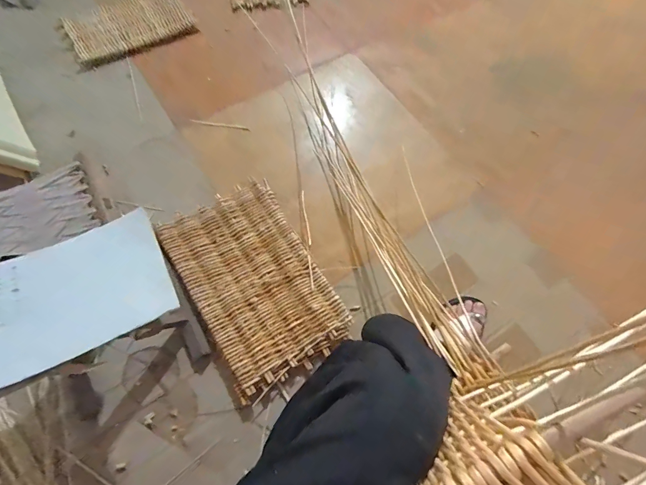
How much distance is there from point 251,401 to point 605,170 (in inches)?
47.36

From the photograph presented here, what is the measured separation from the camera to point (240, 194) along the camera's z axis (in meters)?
0.827

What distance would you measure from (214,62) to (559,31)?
3.715ft

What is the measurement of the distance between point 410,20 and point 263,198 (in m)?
0.855

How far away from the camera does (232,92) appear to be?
109.9 cm

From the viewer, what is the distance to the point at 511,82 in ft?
3.849

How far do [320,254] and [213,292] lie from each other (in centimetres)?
25.2

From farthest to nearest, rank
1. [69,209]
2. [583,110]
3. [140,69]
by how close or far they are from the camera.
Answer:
1. [583,110]
2. [140,69]
3. [69,209]

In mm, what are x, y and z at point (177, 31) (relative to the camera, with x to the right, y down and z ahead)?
(-419, -606, 1005)

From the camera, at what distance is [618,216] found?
1072mm

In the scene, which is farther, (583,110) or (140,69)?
(583,110)

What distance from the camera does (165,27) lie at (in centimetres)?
99.6

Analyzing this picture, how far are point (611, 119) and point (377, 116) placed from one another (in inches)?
28.34

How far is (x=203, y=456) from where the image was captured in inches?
25.27

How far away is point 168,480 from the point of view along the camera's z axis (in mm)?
621

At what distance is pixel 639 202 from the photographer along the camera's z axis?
103.8 centimetres

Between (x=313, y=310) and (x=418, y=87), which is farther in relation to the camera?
(x=418, y=87)

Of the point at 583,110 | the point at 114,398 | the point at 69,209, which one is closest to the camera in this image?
the point at 69,209

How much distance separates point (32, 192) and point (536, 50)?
1442 millimetres

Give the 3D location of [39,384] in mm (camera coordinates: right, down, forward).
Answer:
(-502, 250, 619)

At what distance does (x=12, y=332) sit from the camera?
43.0cm

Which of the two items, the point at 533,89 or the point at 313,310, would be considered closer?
the point at 313,310

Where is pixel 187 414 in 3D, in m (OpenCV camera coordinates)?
(-0.273, 0.345, 0.703)
